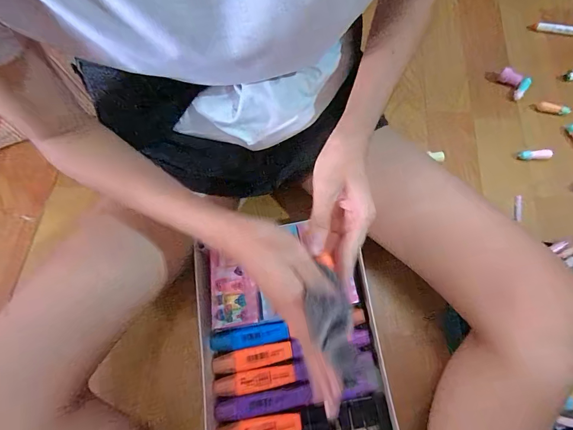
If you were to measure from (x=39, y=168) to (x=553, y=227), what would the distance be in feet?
2.806

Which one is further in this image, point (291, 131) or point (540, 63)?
point (540, 63)

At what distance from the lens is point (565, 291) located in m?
0.289

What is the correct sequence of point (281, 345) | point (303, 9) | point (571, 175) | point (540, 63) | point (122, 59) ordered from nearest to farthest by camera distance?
point (303, 9)
point (122, 59)
point (281, 345)
point (571, 175)
point (540, 63)

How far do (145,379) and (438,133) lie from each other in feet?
1.939

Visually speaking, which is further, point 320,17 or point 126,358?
point 126,358

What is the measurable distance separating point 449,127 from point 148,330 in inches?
23.31

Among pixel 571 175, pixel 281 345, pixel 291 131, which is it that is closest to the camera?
pixel 291 131

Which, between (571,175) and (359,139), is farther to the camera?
(571,175)

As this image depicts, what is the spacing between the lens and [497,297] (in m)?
0.312

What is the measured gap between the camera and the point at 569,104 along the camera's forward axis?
0.543m

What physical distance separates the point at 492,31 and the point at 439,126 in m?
0.260

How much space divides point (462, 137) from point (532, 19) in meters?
0.328

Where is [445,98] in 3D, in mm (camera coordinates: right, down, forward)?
(301, -219, 587)

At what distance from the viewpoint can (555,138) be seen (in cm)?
53.1

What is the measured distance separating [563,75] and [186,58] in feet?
2.251

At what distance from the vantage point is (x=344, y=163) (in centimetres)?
28.7

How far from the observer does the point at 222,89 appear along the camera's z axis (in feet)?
1.219

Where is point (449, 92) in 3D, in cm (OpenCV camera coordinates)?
(31.0, -23.1, 58.9)

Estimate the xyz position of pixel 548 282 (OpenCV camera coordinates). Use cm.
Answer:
(25.3, 6.5, 29.2)

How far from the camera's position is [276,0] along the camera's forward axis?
0.233 metres

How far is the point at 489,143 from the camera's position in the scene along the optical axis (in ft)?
1.796

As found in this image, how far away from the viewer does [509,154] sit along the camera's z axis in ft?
1.751
